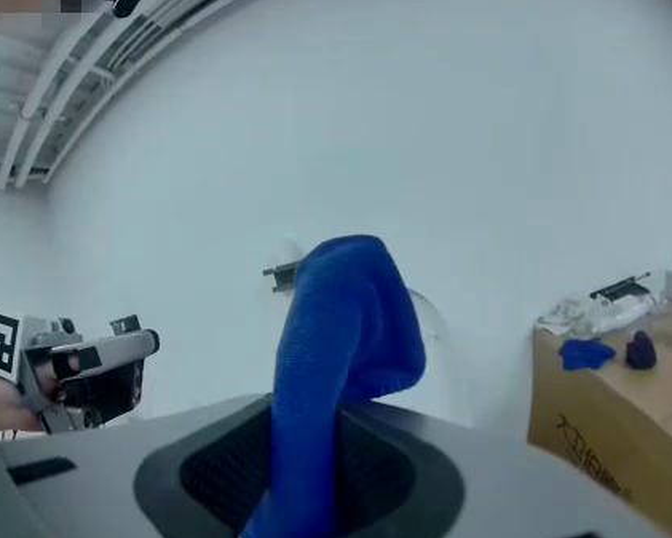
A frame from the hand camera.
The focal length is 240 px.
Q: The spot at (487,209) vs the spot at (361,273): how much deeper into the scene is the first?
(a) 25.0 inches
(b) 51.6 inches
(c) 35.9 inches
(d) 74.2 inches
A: a
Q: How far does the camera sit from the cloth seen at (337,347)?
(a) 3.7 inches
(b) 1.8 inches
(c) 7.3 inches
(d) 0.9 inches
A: a
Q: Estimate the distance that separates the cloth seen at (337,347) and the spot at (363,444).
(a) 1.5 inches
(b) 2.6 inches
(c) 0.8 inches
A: a
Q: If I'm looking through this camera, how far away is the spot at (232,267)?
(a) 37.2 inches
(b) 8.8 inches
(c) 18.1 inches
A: a
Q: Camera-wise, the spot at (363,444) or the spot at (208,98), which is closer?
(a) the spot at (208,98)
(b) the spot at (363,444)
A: b
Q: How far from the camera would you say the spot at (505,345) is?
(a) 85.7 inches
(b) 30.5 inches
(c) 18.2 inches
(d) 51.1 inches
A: b
